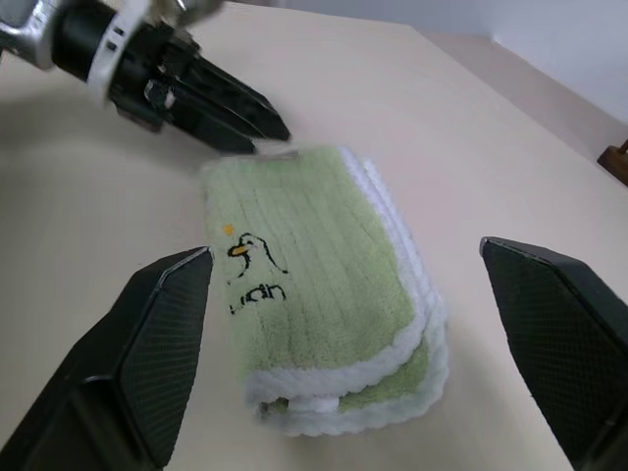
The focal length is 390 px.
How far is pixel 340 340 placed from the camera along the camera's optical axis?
0.174 meters

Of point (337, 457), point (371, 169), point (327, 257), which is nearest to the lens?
point (337, 457)

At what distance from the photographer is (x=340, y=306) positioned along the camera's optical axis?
0.606 feet

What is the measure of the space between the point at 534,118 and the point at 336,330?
460 millimetres

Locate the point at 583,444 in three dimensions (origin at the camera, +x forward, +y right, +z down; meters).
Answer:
(0.066, 0.047, 0.036)

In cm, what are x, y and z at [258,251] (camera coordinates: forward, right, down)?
(19.9, -2.6, 0.9)

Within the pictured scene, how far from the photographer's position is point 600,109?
58.0 centimetres

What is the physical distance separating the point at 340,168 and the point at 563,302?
20.3 centimetres

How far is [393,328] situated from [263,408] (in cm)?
6.9

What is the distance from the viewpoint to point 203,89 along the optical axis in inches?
9.45

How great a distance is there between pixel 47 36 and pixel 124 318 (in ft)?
0.765

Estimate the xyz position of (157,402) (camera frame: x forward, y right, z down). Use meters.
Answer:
(0.068, -0.027, 0.030)

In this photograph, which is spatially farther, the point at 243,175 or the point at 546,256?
the point at 243,175

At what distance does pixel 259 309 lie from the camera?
174mm

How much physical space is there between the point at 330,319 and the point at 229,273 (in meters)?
0.054

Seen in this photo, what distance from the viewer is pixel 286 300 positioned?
18.0 cm

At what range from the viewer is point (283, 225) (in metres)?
0.218

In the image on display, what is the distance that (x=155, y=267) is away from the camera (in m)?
0.078

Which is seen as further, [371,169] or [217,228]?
[371,169]

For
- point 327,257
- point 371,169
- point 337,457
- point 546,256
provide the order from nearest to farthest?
point 546,256, point 337,457, point 327,257, point 371,169

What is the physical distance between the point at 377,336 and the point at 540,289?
10.9cm

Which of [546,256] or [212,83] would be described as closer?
[546,256]

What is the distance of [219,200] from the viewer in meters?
0.224
